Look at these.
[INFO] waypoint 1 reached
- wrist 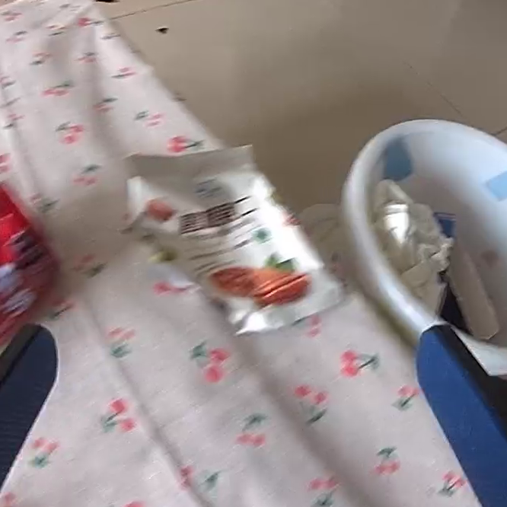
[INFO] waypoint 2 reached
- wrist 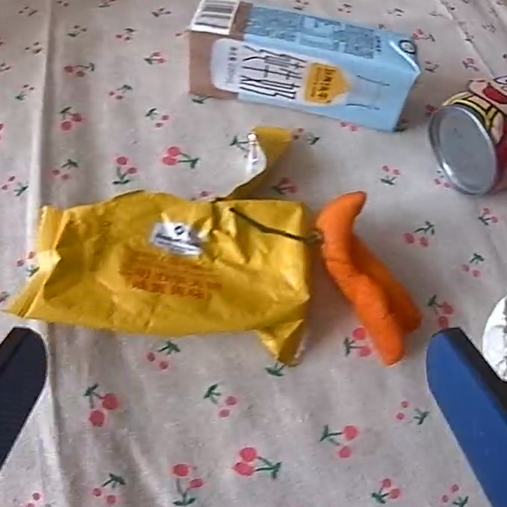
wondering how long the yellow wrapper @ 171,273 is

Probably 4.7 in.

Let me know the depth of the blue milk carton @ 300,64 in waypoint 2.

9.0 in, roughly.

